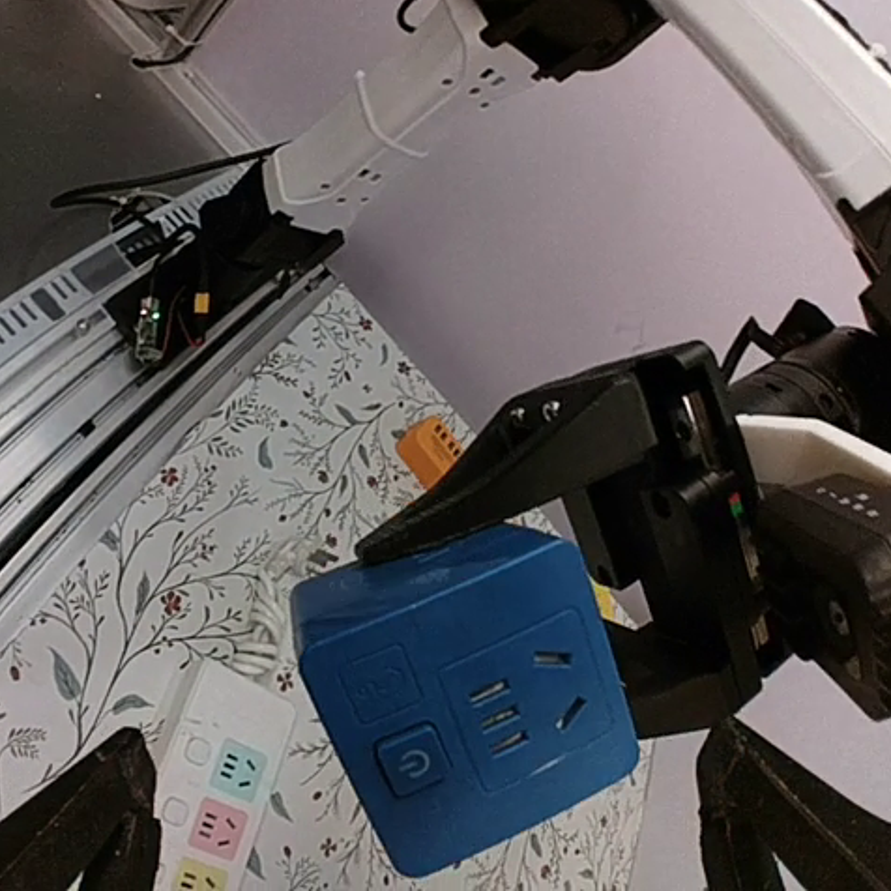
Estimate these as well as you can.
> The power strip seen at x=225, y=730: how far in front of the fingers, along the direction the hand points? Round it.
19 cm
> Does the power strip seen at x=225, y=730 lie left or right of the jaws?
left
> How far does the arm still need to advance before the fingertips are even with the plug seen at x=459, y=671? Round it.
2 cm
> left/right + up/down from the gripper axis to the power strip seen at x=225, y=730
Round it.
12 cm left and 23 cm down
